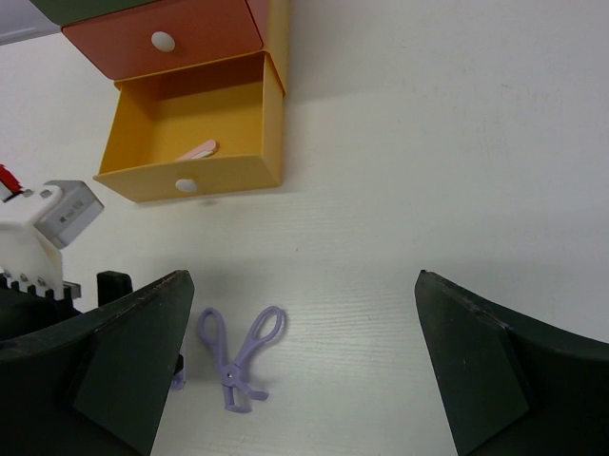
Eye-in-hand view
Q: Tell me if the white knob seen at (x=162, y=40) is further right than the fingers. Answer in JSON.
A: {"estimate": false}
Q: Am I, at my fingertips, closer than 240 mm to the drawer seen at (x=226, y=102)? Answer in JSON.
A: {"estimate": false}
Q: In the approach direction, what's the distance between the fingertips and the white knob seen at (x=162, y=40) in millimetres? Answer in JSON.
A: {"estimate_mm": 287}
